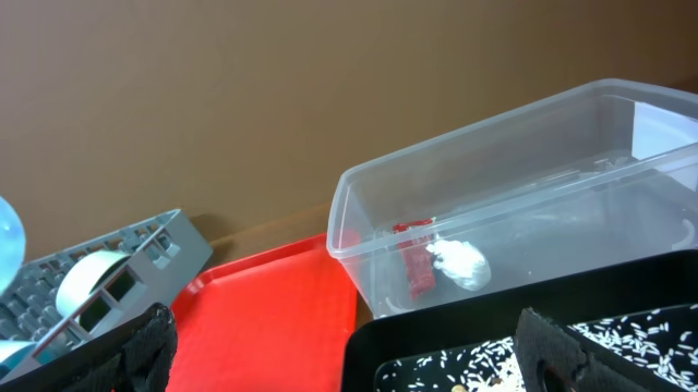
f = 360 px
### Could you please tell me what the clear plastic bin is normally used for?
Storing or holding items

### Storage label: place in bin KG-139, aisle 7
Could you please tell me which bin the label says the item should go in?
Bin KG-139

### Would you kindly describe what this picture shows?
A robot gripper's dark fingers are at the bottom edge, in front of a grey basket, a red tray, a clear plastic bin holding a couple of small items, and a black tray scattered with small white pieces.

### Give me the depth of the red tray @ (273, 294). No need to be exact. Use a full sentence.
The z-distance from the camera to the red tray @ (273, 294) is 457 mm.

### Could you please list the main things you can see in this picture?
Clear plastic bin, red tray, black tray with white bits, grey basket, gripper fingers

